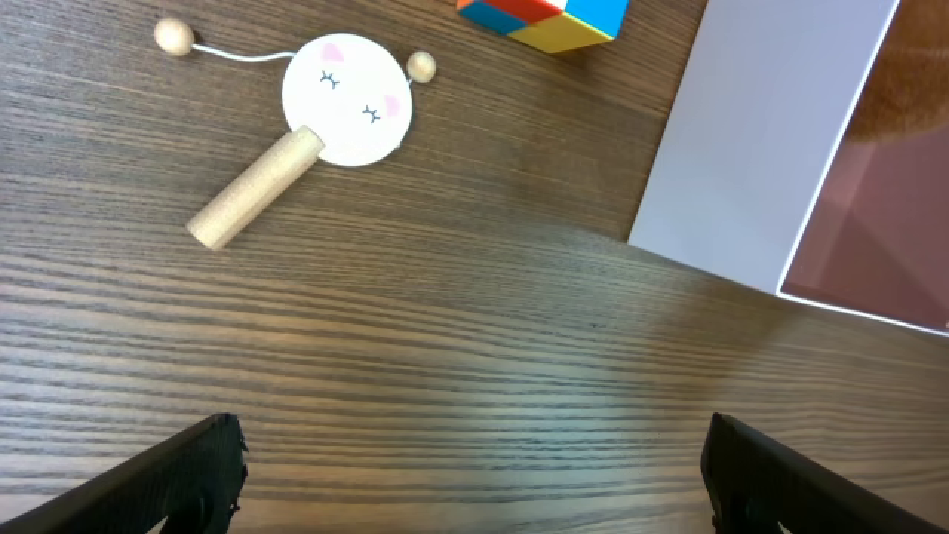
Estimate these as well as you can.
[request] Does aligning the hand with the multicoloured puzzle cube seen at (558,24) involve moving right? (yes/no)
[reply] yes
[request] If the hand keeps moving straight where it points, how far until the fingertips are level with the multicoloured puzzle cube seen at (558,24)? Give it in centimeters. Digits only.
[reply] 13.5
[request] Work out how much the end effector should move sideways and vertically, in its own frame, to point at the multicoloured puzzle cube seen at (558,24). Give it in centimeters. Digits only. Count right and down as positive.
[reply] [3.2, -7.5]
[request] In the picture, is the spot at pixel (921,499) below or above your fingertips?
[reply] below
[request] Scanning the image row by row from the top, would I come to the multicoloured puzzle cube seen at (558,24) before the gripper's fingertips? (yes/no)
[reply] yes
